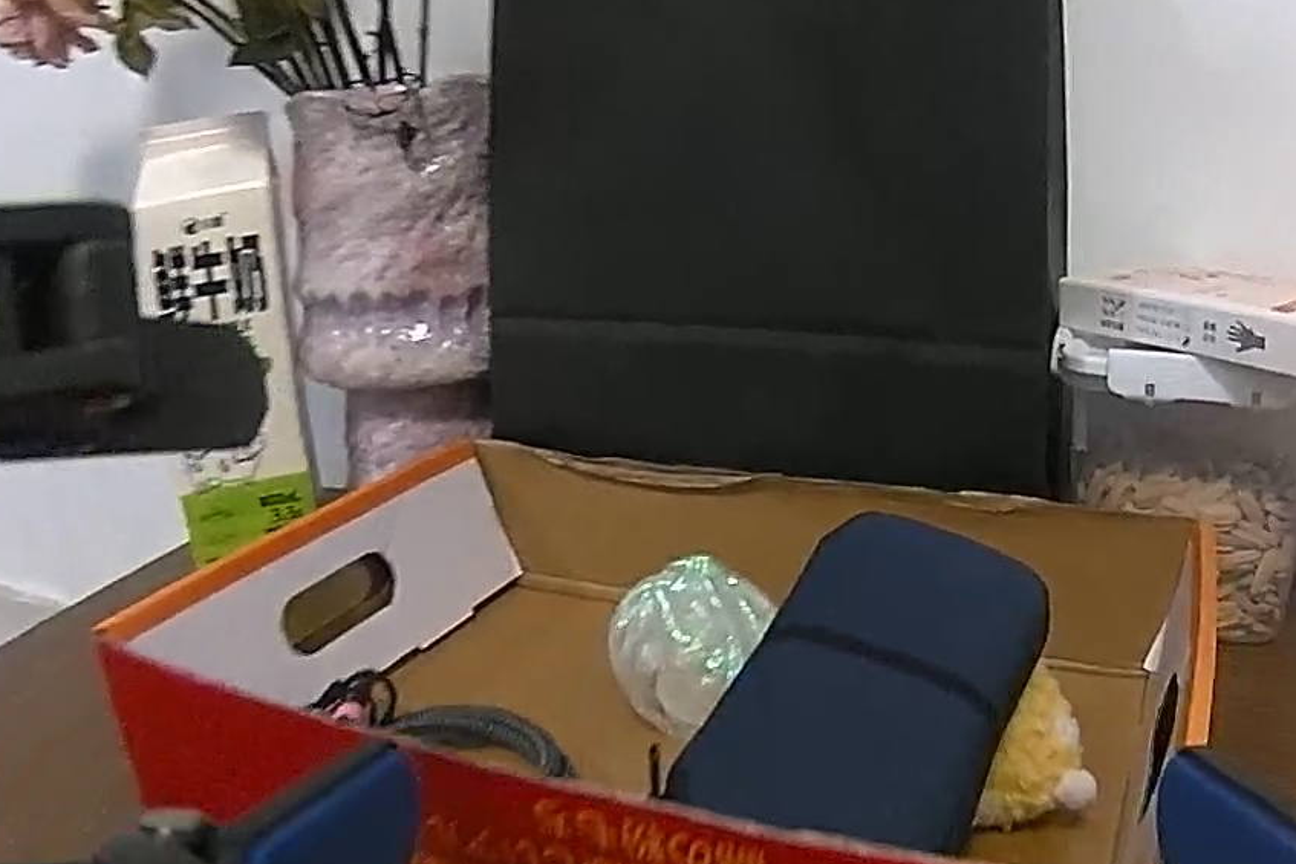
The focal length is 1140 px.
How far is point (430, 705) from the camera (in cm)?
42.2
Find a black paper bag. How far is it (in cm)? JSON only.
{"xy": [782, 149], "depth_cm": 44.5}
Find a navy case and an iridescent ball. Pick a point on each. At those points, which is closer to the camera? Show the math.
Navy case: pixel (866, 684), depth ≈ 28.8 cm
Iridescent ball: pixel (690, 630), depth ≈ 38.5 cm
Compare the depths: 28.8 < 38.5
Closer: navy case
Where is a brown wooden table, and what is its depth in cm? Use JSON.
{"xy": [25, 730], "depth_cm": 39.2}
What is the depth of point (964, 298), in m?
0.43
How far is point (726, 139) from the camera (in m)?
0.45
